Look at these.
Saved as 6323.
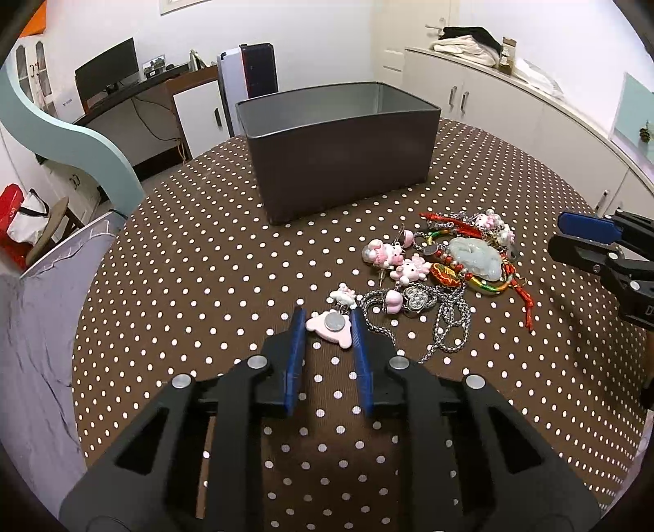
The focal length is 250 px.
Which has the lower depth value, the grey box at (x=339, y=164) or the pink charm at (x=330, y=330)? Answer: the pink charm
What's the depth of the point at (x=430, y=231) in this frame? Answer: ~16.7 centimetres
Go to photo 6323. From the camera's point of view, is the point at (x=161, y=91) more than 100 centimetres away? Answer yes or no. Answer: yes
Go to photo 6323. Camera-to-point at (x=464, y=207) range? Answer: ~18.5 centimetres
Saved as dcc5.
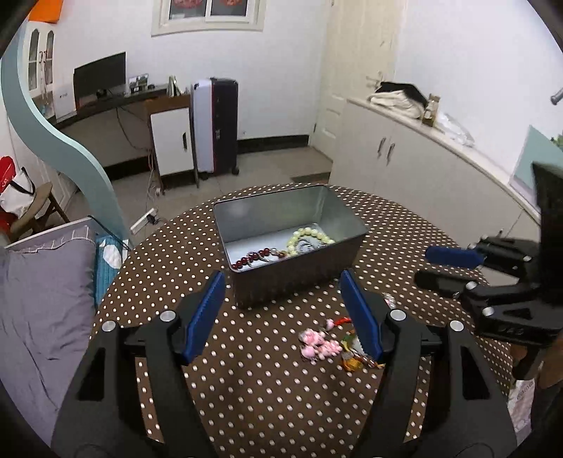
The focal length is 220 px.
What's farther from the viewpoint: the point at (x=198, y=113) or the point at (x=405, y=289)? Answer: the point at (x=198, y=113)
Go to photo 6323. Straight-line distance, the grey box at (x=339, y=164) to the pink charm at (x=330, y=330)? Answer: ~10.2 centimetres
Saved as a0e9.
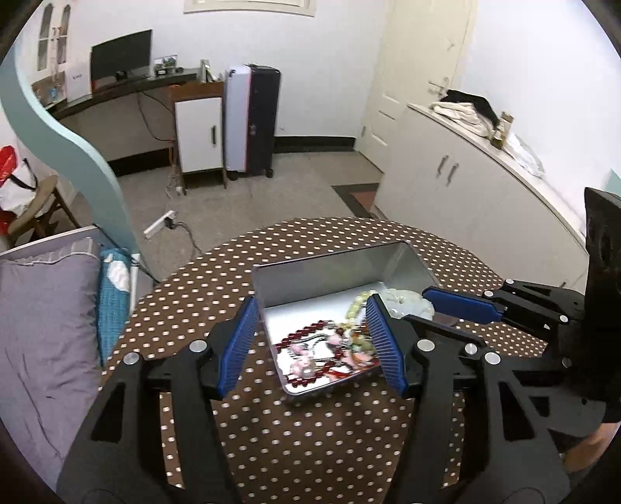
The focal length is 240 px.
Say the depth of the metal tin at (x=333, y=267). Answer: ~20.0 centimetres
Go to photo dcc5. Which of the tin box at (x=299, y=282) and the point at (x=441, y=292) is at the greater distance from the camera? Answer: the tin box at (x=299, y=282)
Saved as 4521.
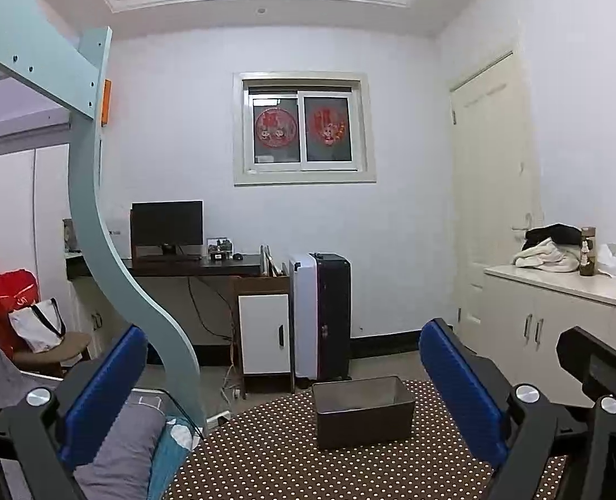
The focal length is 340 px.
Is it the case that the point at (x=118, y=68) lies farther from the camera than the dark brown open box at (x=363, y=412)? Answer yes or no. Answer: yes
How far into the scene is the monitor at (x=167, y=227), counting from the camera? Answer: ~219.6 centimetres
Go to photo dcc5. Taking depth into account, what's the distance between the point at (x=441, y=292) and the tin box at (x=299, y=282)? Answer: ~13.6 centimetres
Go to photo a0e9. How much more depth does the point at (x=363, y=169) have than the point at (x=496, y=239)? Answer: ~130.2 centimetres
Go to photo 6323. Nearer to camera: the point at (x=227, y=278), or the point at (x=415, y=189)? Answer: the point at (x=227, y=278)
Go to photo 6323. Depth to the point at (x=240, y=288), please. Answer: ~14.2 centimetres
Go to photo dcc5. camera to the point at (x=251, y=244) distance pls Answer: ~27.1 centimetres
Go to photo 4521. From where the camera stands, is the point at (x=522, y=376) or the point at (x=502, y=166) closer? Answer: the point at (x=522, y=376)
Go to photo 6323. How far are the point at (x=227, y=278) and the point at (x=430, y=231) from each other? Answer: ~13.8 centimetres
